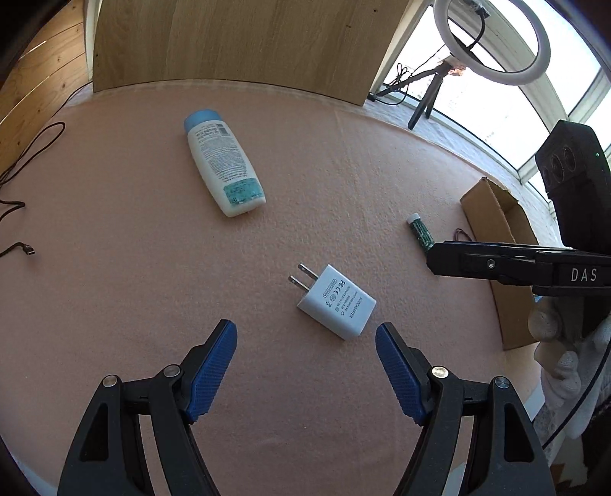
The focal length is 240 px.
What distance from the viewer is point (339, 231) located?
0.705 ft

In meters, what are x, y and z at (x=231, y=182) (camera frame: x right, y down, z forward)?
(-0.061, -0.063, 0.176)

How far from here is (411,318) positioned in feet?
0.643

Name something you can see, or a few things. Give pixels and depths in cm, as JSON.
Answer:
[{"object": "white charger", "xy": [336, 306], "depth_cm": 15.6}, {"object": "bottle", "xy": [223, 170], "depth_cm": 17.7}]

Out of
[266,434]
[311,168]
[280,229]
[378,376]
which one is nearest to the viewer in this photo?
[266,434]

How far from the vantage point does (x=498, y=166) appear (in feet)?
2.020

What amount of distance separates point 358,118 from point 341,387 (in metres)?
0.390

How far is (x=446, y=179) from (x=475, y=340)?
28.0 cm

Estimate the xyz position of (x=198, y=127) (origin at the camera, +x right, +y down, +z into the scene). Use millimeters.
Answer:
(-109, -133, 189)

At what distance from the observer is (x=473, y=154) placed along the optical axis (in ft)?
1.716

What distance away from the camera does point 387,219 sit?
0.243m

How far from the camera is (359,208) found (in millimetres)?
237

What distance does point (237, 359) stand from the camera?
0.465ft

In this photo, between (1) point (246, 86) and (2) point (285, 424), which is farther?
(1) point (246, 86)

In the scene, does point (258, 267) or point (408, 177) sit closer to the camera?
point (258, 267)

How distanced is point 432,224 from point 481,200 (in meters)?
0.115

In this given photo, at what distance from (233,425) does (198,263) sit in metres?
0.118

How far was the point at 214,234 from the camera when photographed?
176 millimetres
